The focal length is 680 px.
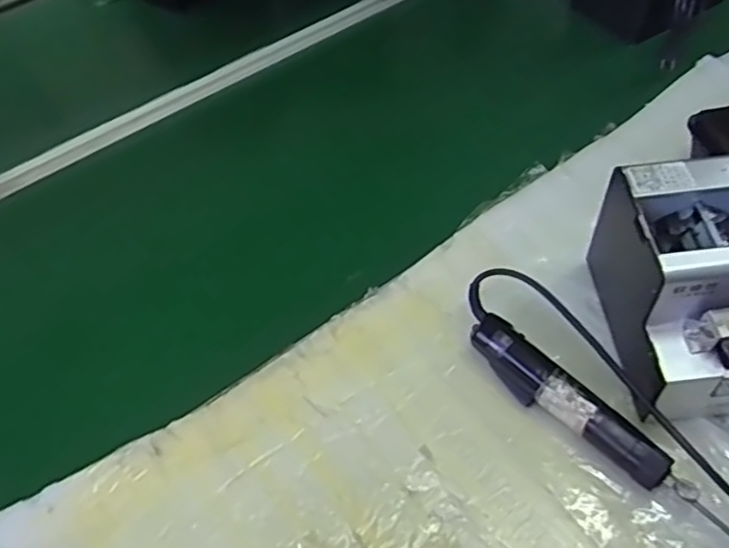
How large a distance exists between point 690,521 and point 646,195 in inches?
10.45

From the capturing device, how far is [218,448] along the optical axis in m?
0.610

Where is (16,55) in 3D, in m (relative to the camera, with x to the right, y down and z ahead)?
(-0.571, -0.359, 1.150)

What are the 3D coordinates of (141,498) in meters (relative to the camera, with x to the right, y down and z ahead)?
(-0.189, 0.191, 0.587)

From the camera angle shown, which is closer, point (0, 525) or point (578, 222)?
point (0, 525)

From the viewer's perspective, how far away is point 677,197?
0.564 meters

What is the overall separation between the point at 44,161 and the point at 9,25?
0.385m

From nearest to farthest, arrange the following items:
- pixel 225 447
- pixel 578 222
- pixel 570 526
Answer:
pixel 570 526 → pixel 225 447 → pixel 578 222

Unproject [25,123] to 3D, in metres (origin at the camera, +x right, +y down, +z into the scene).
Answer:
(-0.575, -0.254, 1.186)

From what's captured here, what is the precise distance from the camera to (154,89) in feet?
4.021

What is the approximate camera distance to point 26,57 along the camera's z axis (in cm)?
115.7

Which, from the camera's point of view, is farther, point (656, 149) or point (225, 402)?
point (656, 149)

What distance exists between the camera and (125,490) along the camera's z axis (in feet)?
1.942

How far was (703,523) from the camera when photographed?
53.1 cm

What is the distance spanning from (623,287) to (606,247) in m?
0.048

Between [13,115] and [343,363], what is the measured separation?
84.6 centimetres

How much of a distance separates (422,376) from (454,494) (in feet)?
0.373

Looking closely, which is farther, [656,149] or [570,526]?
[656,149]

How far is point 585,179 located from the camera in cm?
77.1

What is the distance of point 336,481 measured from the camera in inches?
22.99

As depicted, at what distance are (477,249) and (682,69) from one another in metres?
0.424

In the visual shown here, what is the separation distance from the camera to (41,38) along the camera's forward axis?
1156mm

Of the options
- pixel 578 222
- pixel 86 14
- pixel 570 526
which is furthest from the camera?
pixel 86 14
